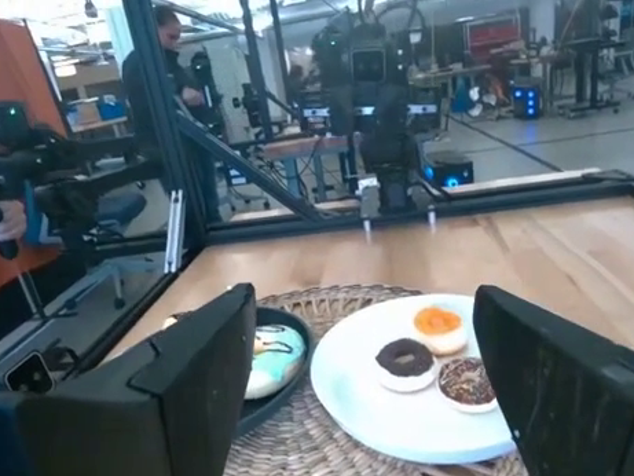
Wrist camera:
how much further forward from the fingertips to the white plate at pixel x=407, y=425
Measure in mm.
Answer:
150 millimetres
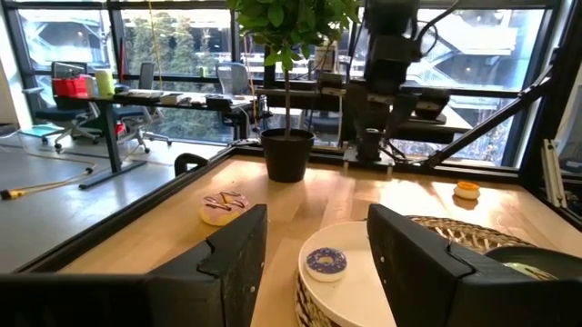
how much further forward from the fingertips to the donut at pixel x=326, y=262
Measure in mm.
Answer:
172 millimetres
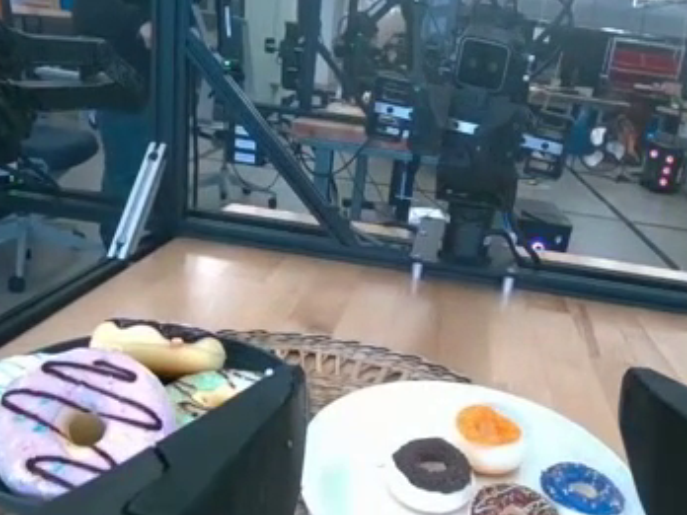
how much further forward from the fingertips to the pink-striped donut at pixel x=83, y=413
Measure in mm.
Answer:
178 millimetres
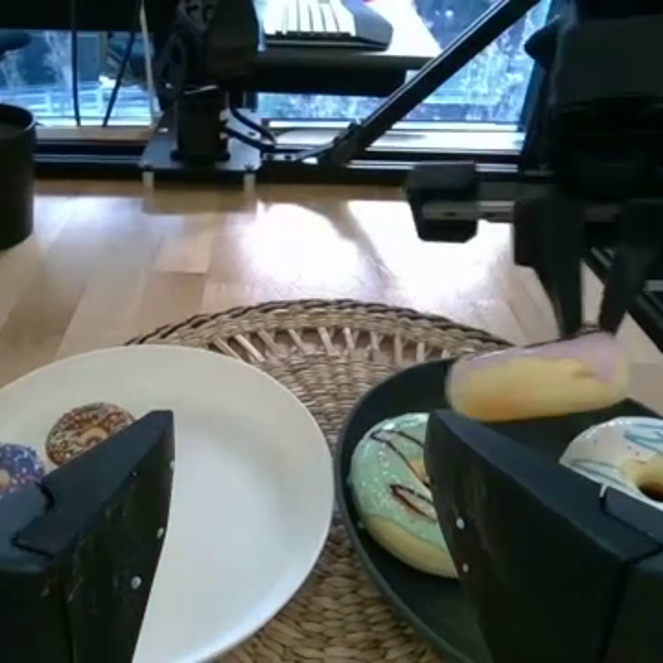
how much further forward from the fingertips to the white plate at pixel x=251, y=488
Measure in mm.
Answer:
144 millimetres
